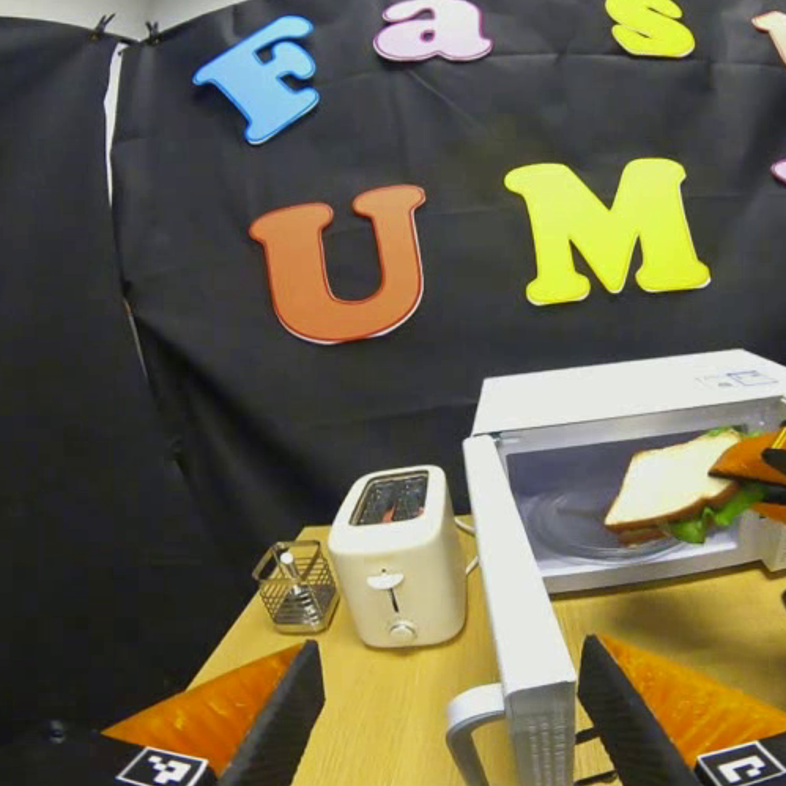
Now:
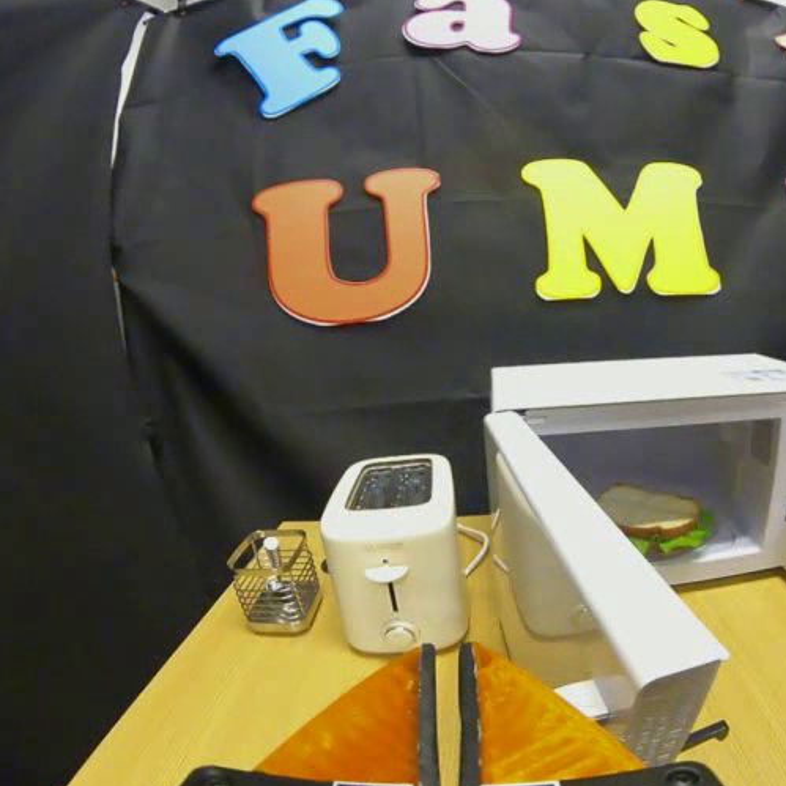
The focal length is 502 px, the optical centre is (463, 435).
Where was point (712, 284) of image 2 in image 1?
[702, 277]
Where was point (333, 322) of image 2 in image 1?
[336, 339]
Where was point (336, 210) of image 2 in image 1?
[328, 232]
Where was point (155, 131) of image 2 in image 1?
[146, 165]
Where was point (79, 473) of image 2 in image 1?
[115, 494]
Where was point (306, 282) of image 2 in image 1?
[307, 304]
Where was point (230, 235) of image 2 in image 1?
[232, 262]
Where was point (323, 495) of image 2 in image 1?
[335, 507]
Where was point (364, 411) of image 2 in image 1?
[374, 421]
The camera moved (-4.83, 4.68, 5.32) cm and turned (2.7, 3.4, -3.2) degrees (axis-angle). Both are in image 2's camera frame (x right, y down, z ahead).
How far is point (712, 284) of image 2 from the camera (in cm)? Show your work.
In image 1: (702, 277)
Lens distortion: too large to triangulate
Estimated depth ~ 82.7 cm
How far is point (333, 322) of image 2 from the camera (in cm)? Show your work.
In image 1: (336, 339)
Lens distortion: too large to triangulate
Estimated depth ~ 78.1 cm
